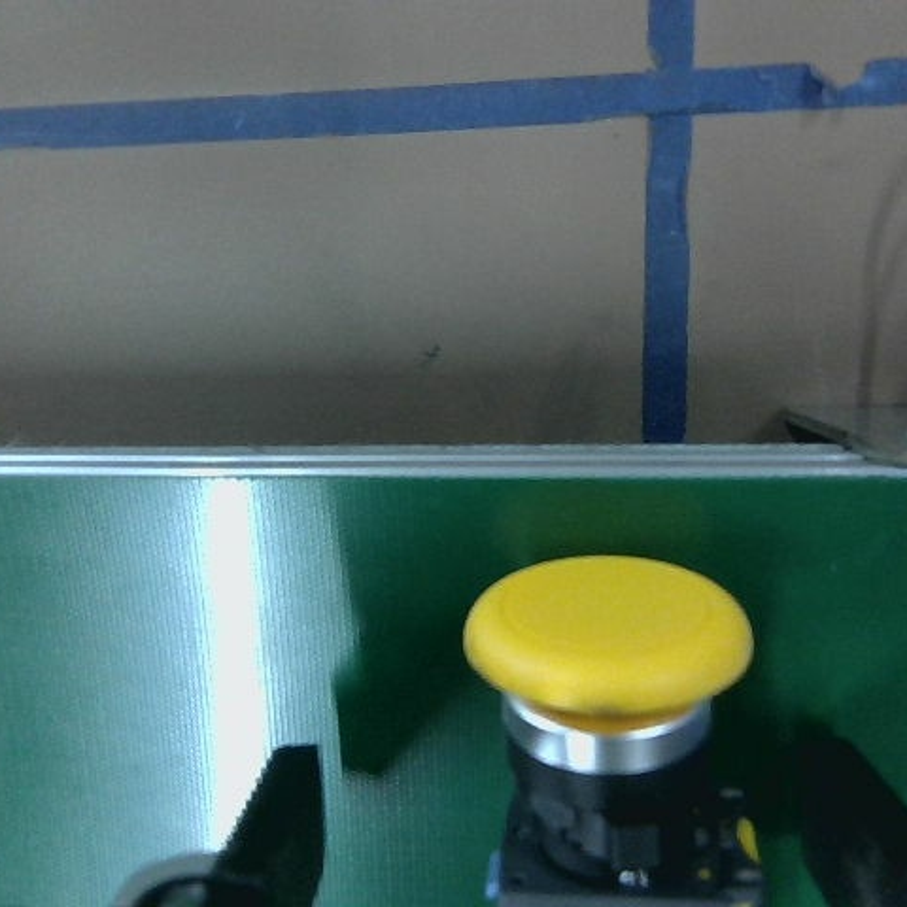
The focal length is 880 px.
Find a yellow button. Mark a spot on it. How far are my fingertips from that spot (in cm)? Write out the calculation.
Where the fingertips would meet: pixel (557, 770), depth: about 16.0 cm
Yellow button: pixel (605, 641), depth: about 12.0 cm
Ahead = object depth - fingertip depth = 12.0 - 16.0 = -4.0 cm
Right of the fingertips: about 0.4 cm
Down from the fingertips: about -3.2 cm
Straight-line distance = sqrt(ahead^2 + right^2 + down^2) = sqrt((-4.0)^2 + 0.4^2 + (-3.2)^2) = 5.1 cm
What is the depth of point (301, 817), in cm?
12.4
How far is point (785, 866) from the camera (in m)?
0.105
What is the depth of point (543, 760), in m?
0.122
